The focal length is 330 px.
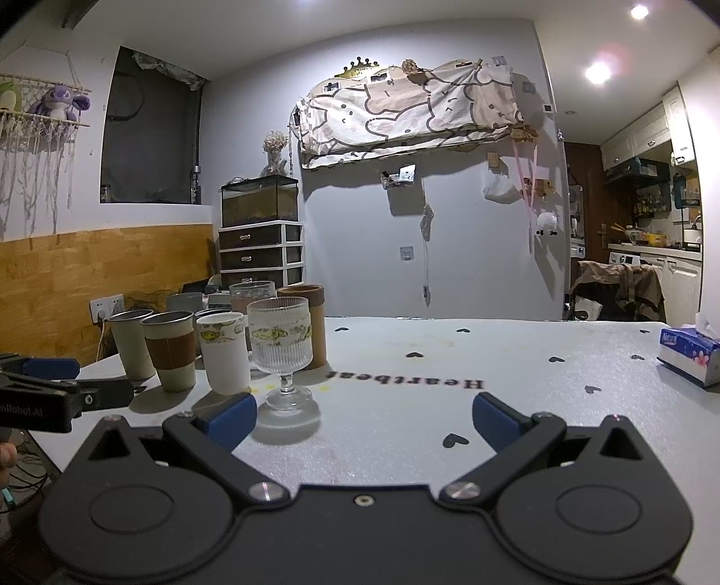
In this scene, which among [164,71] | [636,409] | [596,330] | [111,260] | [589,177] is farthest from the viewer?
[589,177]

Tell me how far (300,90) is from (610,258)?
2.99 metres

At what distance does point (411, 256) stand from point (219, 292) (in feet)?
2.86

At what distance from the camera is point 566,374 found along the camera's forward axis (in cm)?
41.4

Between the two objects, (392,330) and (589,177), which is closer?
(392,330)

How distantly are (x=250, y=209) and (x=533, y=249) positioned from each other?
1.19m

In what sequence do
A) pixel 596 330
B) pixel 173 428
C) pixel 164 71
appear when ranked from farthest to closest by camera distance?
pixel 164 71
pixel 596 330
pixel 173 428

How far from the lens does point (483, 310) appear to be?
1323mm

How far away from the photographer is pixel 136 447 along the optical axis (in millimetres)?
61

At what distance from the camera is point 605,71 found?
1231 mm

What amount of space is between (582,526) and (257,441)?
32.3 centimetres

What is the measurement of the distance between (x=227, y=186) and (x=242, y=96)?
597 millimetres

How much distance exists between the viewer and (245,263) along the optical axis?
1357mm

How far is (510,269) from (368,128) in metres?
0.83

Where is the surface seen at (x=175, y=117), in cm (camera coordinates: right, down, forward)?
(-103.8, -105.3, 136.1)

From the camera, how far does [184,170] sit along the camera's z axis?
1.50 meters

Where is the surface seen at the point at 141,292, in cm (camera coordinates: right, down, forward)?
(-98.2, -8.7, 121.9)

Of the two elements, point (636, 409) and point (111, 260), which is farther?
point (111, 260)

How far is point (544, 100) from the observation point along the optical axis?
3.416 feet

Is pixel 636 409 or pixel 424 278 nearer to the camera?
pixel 636 409

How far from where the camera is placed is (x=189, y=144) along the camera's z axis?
59.26 inches

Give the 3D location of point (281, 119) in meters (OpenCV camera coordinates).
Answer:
(-0.424, -0.944, 1.404)

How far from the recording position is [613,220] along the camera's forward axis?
2.70 metres
